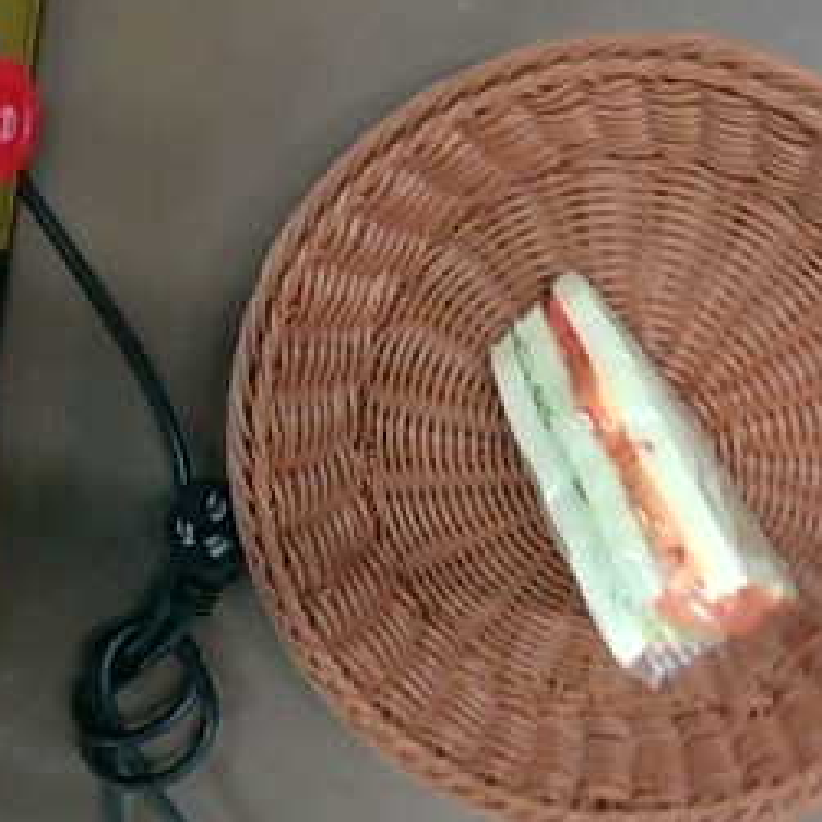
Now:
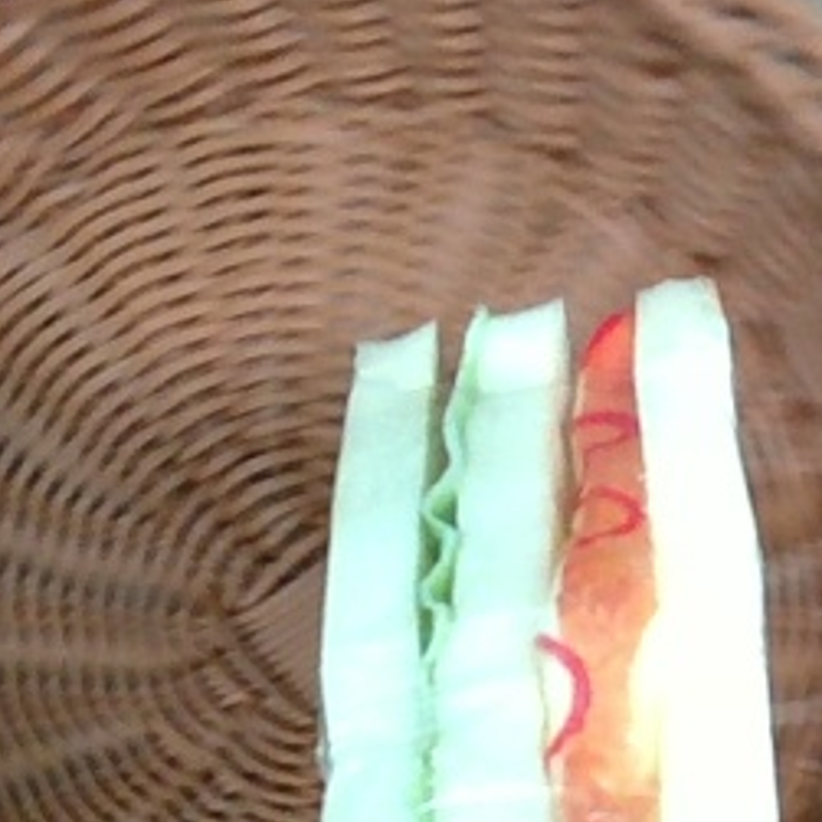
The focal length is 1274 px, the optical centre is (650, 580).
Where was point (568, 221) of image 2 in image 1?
[752, 214]
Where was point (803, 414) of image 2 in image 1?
out of view
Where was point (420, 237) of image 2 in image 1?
[670, 233]
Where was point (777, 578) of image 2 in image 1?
out of view
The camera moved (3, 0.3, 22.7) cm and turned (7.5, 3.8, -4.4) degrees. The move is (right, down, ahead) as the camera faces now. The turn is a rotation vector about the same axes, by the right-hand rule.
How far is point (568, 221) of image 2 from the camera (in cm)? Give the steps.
In image 1: (752, 214)
Lens distortion: small
Without the rotation = (752, 214) rotated by (-7.5, -3.8, 4.4) degrees = (686, 395)
Shift in y = 395 − 221 = 174 px
Pixels from centre = 395 − 580 = -185 px
Depth = (focal length × move down − pixels from centre × move ahead) / shift = (1274 × 0.3 − (-185) × 22.7) / 174 = (382.2 − (-4199.5)) / 174 = 4581.7 / 174 = 26.3 cm
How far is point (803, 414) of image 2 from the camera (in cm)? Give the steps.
In image 1: out of view, so can't triangulate
Depth ≈ 26.0 cm
